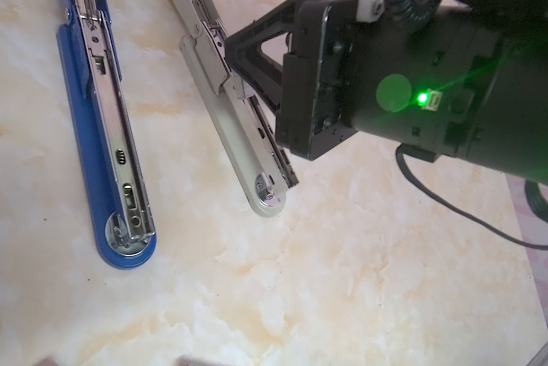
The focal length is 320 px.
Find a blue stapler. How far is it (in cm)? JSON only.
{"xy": [114, 182], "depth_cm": 18.9}
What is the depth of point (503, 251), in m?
0.521
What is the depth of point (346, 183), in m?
0.339
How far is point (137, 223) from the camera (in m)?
0.188
